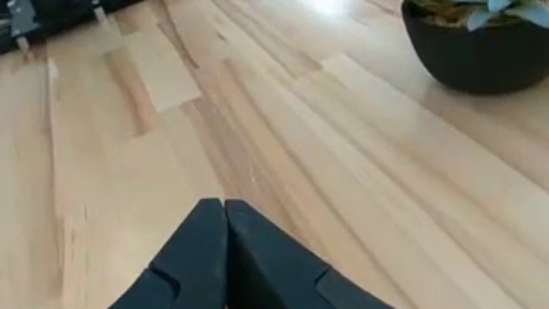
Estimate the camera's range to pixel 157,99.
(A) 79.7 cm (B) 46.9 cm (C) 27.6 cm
B
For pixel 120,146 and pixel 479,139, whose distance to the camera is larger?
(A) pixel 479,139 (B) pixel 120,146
B
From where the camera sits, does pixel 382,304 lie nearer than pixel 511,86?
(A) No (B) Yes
B
